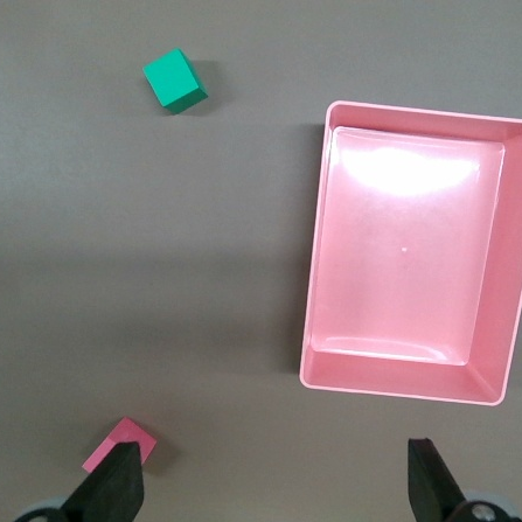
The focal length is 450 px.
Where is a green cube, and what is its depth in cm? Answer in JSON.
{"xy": [176, 84], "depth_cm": 52.2}
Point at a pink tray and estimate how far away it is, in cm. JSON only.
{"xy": [431, 195], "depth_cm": 58.3}
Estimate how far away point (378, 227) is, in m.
0.59
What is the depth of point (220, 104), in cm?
56.9
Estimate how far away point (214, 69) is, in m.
0.56
